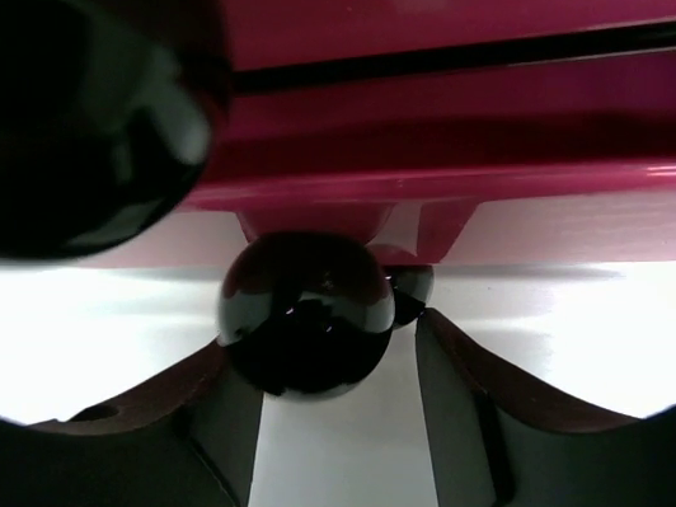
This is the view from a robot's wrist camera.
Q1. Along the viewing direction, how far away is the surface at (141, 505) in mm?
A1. Roughly 60 millimetres from the viewpoint.

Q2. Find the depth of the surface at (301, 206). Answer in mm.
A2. Depth: 71 millimetres.

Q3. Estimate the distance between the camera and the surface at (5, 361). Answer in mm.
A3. Roughly 225 millimetres from the viewpoint.

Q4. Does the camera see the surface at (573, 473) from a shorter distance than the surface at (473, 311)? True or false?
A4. True

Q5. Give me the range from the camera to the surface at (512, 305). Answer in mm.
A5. The depth is 164 millimetres.

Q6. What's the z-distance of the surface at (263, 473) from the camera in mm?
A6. It's about 179 millimetres away.

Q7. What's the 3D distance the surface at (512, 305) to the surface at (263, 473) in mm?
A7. Straight line: 105 millimetres.

